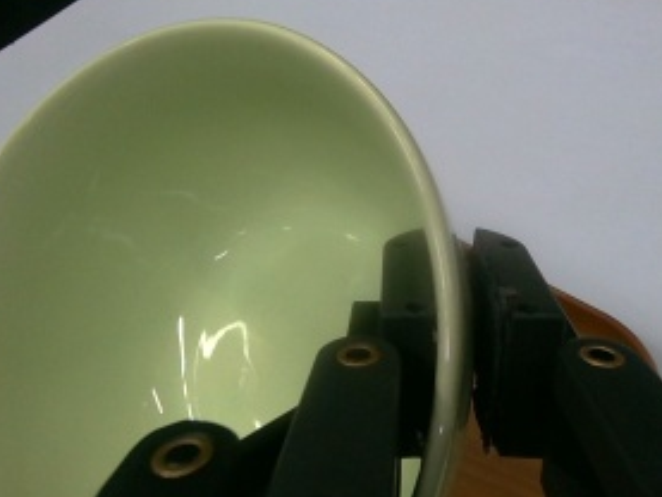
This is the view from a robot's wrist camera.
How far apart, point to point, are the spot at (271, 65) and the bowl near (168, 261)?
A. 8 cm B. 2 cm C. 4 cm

A

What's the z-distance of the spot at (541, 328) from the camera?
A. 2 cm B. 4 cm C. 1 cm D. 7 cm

D

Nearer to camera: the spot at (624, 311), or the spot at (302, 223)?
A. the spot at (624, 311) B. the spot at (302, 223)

B

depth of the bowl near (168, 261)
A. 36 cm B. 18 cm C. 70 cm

B

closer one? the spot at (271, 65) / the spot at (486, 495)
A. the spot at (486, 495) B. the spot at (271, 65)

B

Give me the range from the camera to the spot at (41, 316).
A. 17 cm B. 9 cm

A

